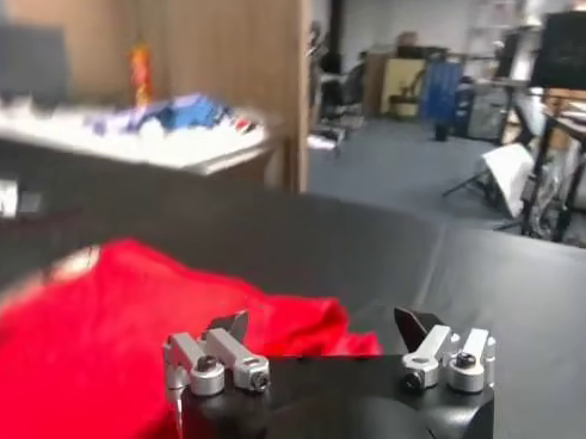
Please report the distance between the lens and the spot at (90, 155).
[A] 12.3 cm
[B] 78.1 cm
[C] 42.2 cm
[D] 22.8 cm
B
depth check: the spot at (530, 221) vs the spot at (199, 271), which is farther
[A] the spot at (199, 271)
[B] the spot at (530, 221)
B
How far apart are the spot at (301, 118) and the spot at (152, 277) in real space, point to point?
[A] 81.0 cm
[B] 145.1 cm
A
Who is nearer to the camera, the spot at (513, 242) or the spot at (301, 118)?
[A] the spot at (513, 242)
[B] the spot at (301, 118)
A
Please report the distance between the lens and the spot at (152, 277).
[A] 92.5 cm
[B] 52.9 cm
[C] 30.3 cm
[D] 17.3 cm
C
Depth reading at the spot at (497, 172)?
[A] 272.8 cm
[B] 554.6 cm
A
